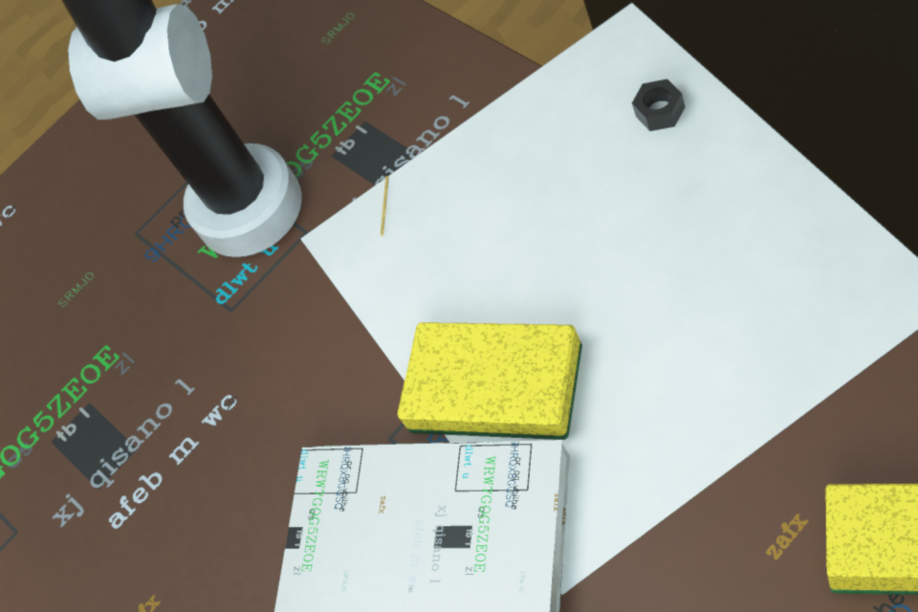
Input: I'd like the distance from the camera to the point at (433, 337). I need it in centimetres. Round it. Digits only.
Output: 96
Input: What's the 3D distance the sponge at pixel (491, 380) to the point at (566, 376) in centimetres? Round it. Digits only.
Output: 5
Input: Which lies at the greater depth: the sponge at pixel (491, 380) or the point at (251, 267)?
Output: point at (251, 267)
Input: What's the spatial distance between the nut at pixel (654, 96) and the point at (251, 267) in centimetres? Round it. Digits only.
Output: 33
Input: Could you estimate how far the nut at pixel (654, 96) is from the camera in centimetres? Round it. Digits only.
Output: 103
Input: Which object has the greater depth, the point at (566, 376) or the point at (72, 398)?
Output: point at (72, 398)
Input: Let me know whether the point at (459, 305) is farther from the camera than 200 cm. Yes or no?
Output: no
